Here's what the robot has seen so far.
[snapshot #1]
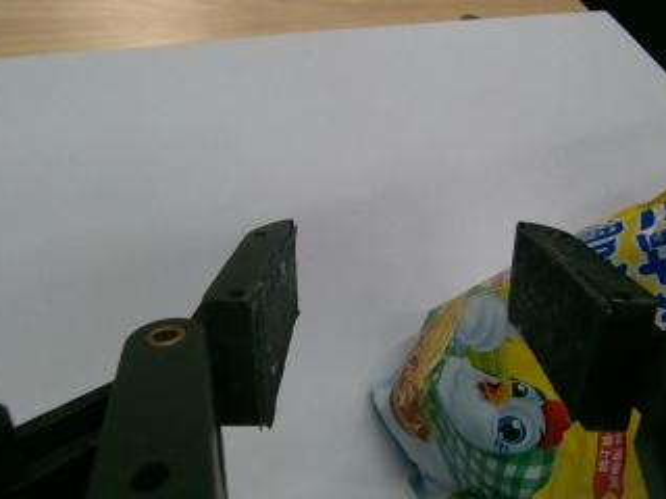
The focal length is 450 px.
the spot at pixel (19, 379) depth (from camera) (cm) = 19
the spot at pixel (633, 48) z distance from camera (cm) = 54
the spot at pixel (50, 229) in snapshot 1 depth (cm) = 23
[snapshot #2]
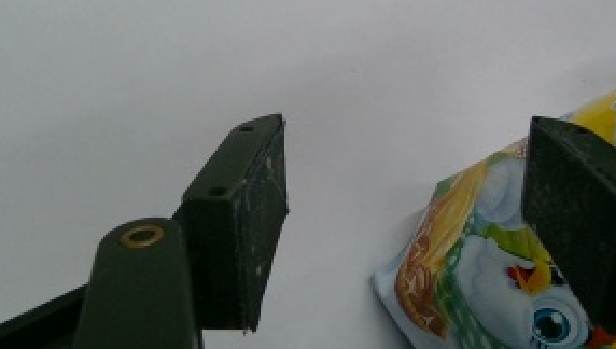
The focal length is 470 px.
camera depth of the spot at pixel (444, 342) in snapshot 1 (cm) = 20
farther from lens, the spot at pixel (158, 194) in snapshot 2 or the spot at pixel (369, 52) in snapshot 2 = spot at pixel (369, 52) in snapshot 2
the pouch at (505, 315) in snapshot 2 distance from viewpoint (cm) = 14
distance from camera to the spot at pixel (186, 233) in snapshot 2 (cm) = 8
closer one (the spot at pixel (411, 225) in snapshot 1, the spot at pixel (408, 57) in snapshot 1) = spot at pixel (411, 225) in snapshot 1
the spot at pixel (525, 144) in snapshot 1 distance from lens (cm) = 38
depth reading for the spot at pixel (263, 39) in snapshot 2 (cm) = 25
